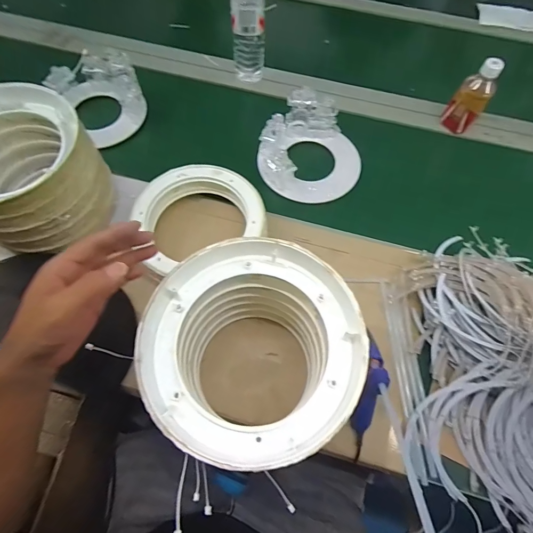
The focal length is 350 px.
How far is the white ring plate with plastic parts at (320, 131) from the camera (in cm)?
64.0
